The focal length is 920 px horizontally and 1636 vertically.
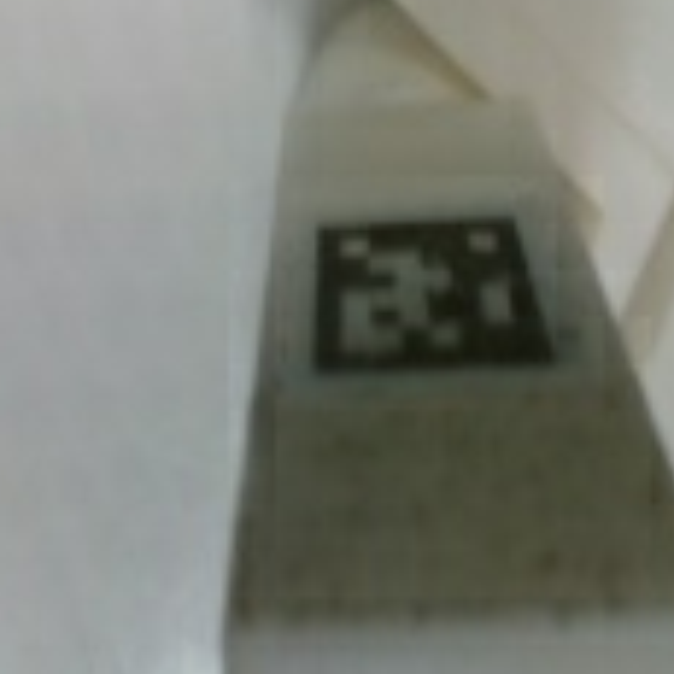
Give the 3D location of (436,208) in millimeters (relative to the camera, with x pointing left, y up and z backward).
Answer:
(-10, 7, -88)

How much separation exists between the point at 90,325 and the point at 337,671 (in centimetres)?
10.2

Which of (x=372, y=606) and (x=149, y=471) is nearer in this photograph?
(x=372, y=606)

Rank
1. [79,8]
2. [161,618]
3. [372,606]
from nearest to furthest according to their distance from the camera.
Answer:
[372,606] → [79,8] → [161,618]

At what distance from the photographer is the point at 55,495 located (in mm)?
157

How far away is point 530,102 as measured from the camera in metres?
0.112

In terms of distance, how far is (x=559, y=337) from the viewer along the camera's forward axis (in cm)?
7.3

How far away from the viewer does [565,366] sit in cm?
7.0

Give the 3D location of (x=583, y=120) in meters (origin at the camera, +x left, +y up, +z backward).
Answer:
(-0.030, 0.015, -0.112)

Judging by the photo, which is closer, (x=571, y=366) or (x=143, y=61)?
(x=571, y=366)

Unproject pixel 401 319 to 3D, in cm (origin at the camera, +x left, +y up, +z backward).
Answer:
(-0.5, 0.1, -7.5)

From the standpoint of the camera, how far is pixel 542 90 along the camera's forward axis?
0.112m

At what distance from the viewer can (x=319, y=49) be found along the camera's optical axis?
13.8 centimetres

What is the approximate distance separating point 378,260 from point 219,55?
0.208ft

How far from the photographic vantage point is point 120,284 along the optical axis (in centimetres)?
14.7

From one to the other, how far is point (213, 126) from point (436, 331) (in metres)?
0.074

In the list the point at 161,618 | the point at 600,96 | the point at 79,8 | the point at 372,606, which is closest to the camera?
the point at 372,606

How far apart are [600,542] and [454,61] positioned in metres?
0.059

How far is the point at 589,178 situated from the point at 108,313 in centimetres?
7.7

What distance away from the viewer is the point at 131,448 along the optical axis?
15.5 centimetres

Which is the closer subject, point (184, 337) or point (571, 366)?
point (571, 366)

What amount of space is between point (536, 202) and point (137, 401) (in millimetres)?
84

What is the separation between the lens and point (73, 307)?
5.85 inches
